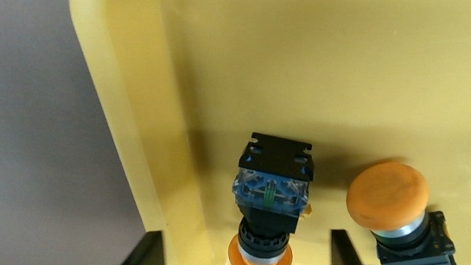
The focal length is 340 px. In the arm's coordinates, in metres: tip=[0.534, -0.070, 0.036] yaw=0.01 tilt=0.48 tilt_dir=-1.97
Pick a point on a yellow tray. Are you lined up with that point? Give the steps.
Yellow tray: at (367, 35)
Where the gripper would land: (251, 224)
Gap right in the image ≈ 0.047 m
Gap up in the image ≈ 0.093 m
Image right, in the arm's axes = (cos(yaw), sin(yaw)) = (cos(0.01), sin(0.01)) = (1.000, 0.010)
Image up, in the arm's axes = (-sin(yaw), cos(yaw)) = (-0.010, 1.000)
Move = gap right · image right + gap up · image up = 0.047 · (1.000, 0.010) + 0.093 · (-0.010, 1.000) = (0.046, 0.093) m
Target = tip + move = (0.534, -0.070) + (0.046, 0.093) = (0.580, 0.023) m
Distance to move = √(0.046² + 0.093²) = 0.104 m
Lined up (within 0.02 m)? 0.104 ≥ 0.02, so no
